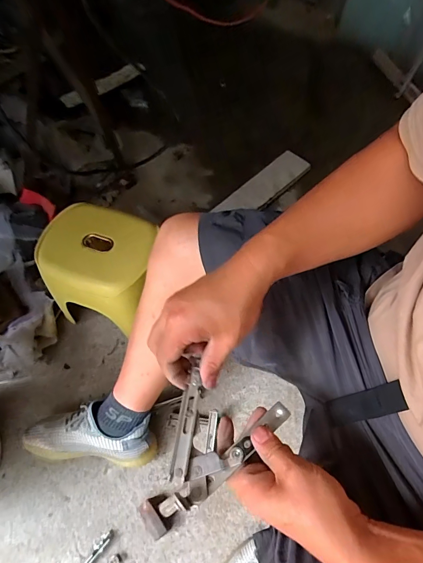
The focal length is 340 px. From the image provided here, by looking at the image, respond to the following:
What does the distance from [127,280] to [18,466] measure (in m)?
0.514

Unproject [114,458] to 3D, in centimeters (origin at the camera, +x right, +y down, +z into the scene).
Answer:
(-20.7, 39.1, 72.9)

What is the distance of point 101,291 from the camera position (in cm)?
78.9

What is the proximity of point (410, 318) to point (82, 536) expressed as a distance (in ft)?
2.663

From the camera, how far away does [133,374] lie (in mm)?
671

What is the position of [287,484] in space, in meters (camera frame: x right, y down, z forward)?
(0.069, 0.185, 0.283)

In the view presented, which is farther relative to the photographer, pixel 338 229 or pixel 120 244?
pixel 120 244

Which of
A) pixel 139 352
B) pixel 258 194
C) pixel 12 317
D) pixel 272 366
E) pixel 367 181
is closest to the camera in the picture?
pixel 367 181

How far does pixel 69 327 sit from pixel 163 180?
1.826 feet

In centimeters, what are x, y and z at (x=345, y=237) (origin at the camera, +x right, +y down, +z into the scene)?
(15.0, -4.5, 37.7)

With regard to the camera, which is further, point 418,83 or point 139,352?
point 418,83

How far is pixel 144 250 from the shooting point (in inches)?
32.57

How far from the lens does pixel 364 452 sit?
368 millimetres

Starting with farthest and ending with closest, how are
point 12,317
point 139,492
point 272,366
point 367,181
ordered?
point 12,317, point 139,492, point 272,366, point 367,181

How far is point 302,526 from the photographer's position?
0.264 meters

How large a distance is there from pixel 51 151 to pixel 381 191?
1211 millimetres

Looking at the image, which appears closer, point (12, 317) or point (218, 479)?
point (218, 479)

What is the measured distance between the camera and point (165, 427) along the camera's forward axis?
0.799 m

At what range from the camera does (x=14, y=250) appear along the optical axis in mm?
999

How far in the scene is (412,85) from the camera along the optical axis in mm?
1339

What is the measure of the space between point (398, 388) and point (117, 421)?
57.1 centimetres

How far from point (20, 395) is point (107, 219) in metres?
0.505

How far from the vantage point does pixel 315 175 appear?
3.893 feet
